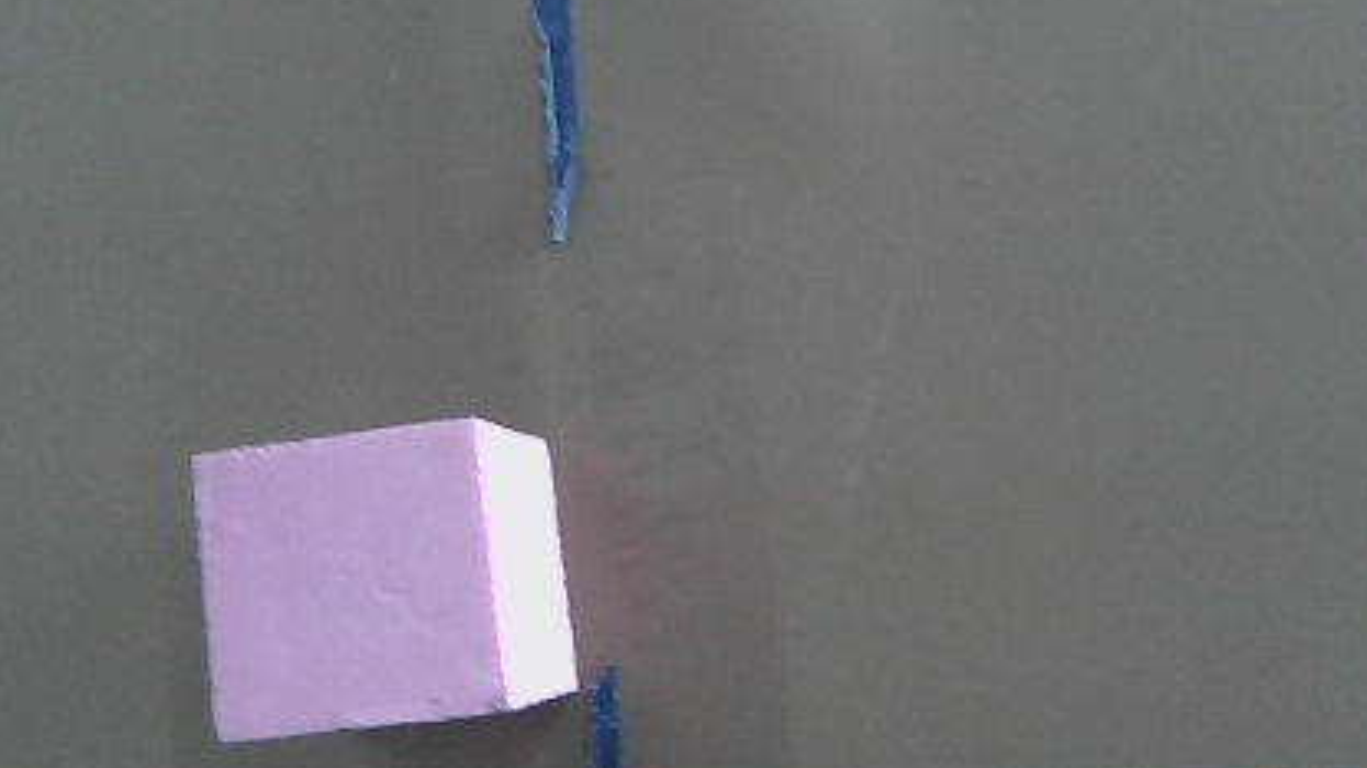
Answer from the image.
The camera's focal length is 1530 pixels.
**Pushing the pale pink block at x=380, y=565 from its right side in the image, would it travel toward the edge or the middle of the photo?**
The edge.

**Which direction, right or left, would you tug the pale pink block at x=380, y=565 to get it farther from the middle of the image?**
Left.

